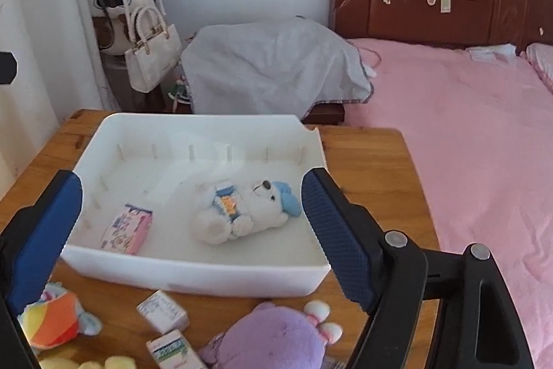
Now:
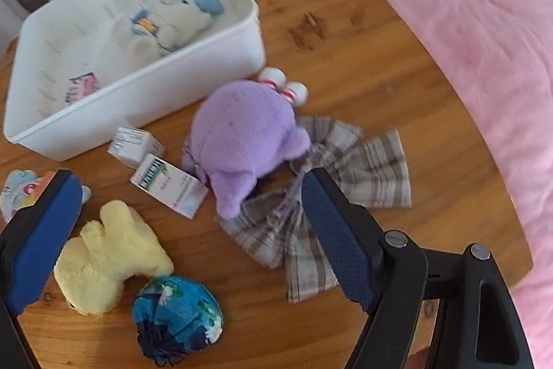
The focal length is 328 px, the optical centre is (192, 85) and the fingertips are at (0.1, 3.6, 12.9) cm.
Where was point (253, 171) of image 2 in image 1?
out of view
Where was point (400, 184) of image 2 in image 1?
out of view
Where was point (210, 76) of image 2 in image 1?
[264, 288]
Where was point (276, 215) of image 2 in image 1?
out of view
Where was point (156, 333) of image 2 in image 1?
out of view
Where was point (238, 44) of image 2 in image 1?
[304, 279]
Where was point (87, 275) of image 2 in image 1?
out of view
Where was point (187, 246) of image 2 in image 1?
out of view
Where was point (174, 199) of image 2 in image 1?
out of view
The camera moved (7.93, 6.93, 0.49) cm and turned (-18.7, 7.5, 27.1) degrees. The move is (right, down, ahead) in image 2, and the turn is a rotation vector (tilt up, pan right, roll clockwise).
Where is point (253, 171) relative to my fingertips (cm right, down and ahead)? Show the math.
In image 1: out of view, so can't triangulate
Depth by eye ≈ 23.3 cm
Right of the camera ≈ 4.5 cm
Down from the camera ≈ 6.3 cm
Offset = (right, down, depth) - fingertips = (4.5, 6.3, 23.3) - (0.1, 3.6, 12.9) = (4.4, 2.7, 10.4) cm
Between the fingers? no
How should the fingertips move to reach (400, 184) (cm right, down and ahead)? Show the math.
In image 1: out of view, so can't triangulate
Depth by eye ≈ 22.4 cm
Right of the camera ≈ 17.3 cm
Down from the camera ≈ 8.2 cm
Offset = (right, down, depth) - fingertips = (17.3, 8.2, 22.4) - (0.1, 3.6, 12.9) = (17.2, 4.6, 9.5) cm
Between the fingers? no
